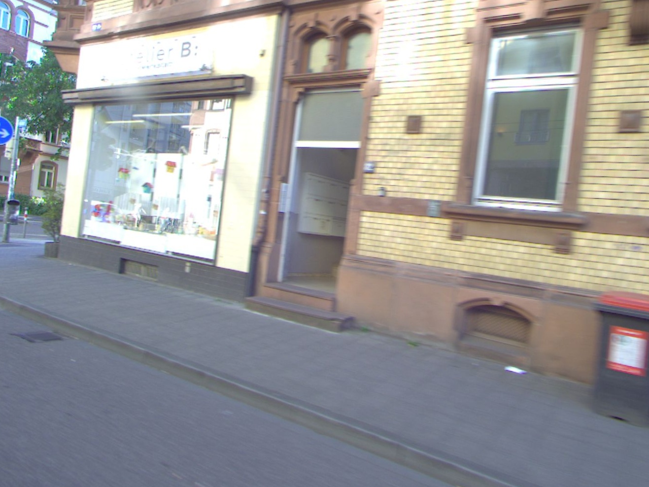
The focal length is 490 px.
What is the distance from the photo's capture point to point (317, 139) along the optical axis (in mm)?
7475

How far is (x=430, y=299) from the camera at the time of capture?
6023 millimetres

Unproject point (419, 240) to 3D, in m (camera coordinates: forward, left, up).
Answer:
(6.26, -1.24, 0.04)

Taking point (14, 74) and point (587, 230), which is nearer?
point (587, 230)

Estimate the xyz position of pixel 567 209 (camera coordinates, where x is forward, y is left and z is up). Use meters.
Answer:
(5.25, -2.69, 0.36)

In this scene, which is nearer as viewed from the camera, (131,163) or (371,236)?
(371,236)

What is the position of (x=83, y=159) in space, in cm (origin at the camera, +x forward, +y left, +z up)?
(1036, 502, 169)

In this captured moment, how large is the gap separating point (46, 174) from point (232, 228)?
4281cm

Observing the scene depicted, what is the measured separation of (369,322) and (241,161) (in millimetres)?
3276

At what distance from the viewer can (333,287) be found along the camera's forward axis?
316 inches

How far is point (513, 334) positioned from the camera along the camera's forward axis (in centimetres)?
568

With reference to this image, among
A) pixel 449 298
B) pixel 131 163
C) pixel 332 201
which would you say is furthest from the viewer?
pixel 131 163

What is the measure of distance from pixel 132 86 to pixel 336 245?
15.6 feet

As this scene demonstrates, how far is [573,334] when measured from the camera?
16.8 feet

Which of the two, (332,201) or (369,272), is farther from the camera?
(332,201)

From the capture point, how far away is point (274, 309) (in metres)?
6.95

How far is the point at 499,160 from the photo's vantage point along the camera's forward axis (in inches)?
384

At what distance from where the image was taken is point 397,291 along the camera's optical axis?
247 inches

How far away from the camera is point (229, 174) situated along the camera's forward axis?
7974 millimetres

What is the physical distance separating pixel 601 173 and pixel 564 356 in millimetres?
1936

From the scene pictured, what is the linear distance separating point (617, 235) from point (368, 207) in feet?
9.92

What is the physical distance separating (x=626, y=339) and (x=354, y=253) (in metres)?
3.52

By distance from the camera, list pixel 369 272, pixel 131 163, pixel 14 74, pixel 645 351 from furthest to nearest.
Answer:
pixel 14 74 → pixel 131 163 → pixel 369 272 → pixel 645 351
